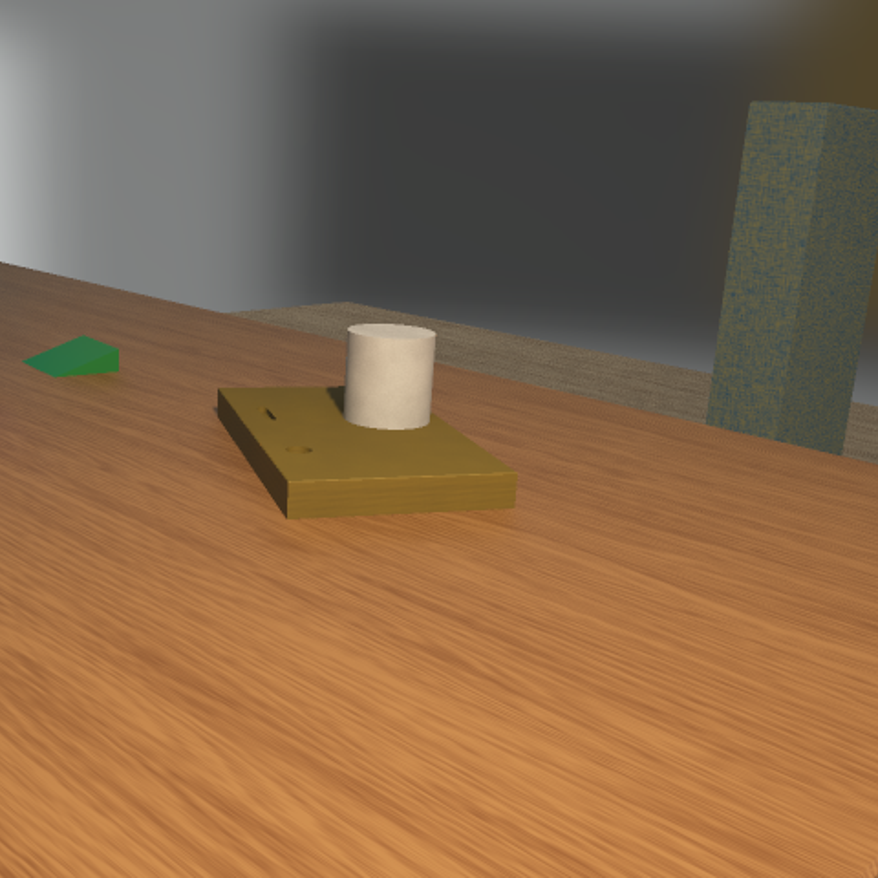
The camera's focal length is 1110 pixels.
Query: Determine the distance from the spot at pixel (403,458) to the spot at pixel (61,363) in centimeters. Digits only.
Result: 34.0
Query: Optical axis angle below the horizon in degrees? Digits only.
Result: 15
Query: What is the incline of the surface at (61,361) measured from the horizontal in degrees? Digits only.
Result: 19
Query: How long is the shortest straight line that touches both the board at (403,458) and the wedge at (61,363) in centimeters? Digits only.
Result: 14.3
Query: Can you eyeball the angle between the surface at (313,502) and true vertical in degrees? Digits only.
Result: 0
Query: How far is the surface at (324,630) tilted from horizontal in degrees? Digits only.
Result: 0
